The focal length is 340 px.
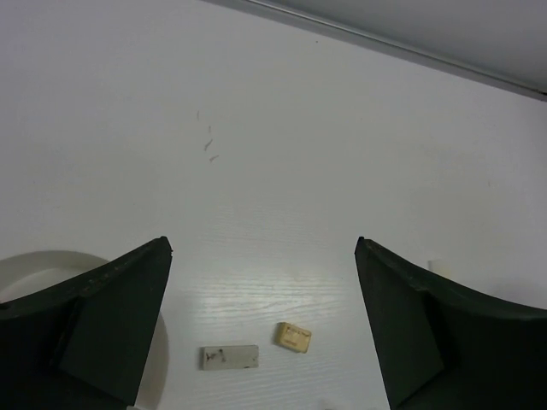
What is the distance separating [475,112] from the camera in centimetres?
60.6

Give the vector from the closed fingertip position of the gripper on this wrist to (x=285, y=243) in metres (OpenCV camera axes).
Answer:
(0.016, 0.025, 0.235)

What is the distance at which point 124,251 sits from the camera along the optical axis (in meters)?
0.318

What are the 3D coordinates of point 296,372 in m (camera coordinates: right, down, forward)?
(0.020, 0.174, 0.345)

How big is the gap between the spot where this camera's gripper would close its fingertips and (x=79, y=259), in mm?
149

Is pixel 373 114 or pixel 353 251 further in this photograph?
pixel 373 114

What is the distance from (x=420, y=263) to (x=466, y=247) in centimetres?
9.7

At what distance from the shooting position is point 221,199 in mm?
371

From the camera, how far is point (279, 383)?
1.101 ft

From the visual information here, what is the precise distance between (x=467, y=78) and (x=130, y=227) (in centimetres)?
65.2

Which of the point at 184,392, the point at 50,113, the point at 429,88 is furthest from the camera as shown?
the point at 429,88

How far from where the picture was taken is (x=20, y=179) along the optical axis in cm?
30.2

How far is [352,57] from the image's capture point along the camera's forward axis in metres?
0.523

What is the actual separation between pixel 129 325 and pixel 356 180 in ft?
1.259

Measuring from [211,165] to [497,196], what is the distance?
47.9 cm

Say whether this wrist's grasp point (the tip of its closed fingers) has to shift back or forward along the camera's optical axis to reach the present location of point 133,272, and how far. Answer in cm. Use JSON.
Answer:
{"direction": "back", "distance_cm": 3.7}

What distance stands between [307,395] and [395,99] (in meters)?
0.440

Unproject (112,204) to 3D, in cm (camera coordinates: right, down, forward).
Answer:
(-16.1, -0.1, 32.6)

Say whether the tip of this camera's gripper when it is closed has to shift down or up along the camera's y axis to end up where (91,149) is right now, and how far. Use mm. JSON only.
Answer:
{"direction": "up", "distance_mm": 75}

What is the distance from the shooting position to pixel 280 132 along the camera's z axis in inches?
16.85

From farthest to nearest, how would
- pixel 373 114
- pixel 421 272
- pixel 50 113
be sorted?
pixel 373 114 → pixel 50 113 → pixel 421 272

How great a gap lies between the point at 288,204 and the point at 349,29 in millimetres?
337

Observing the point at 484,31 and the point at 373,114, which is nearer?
the point at 373,114

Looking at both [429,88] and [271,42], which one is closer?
[271,42]

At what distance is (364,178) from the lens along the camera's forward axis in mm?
458

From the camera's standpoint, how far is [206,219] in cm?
35.7

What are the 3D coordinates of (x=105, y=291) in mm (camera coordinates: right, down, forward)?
(-48, 24, 94)
